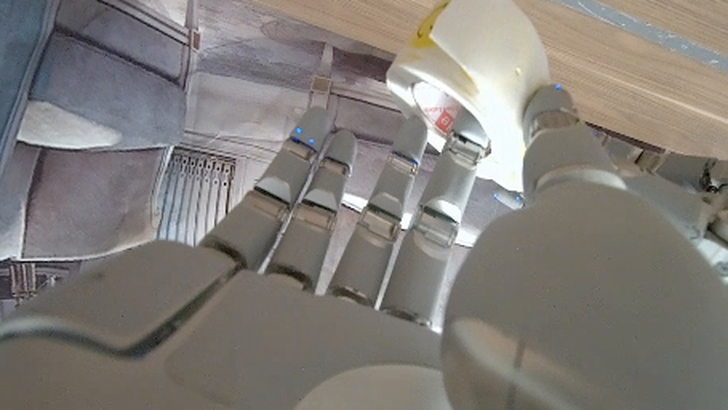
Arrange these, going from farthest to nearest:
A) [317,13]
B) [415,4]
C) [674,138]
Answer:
[674,138]
[317,13]
[415,4]

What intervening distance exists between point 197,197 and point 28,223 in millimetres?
232

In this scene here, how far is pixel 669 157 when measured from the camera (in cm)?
19.5

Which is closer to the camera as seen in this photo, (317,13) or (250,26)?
(317,13)

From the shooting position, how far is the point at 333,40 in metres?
0.54

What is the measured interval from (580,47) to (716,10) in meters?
0.11

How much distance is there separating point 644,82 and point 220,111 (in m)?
0.55

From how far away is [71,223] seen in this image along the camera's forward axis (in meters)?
0.56

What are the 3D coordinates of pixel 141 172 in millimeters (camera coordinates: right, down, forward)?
(-329, -44, 556)

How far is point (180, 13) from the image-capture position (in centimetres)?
51.4

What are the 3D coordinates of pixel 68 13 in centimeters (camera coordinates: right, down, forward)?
(-38.9, -23.3, 50.6)

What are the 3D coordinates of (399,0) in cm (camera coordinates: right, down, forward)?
(3.8, -19.8, 37.7)

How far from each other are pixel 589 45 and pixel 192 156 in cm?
52.7

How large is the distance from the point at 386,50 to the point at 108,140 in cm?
41.7

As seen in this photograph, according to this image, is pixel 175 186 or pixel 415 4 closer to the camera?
pixel 415 4

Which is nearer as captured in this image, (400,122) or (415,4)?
(415,4)

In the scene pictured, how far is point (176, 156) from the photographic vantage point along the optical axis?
0.55m

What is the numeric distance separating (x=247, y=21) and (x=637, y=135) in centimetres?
63.6

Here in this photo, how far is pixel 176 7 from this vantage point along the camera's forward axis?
51.2cm

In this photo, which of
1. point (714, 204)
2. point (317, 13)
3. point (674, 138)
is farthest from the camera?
point (674, 138)

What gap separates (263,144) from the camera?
21.07 inches

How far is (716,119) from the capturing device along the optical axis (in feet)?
1.36

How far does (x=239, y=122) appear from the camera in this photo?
0.54m
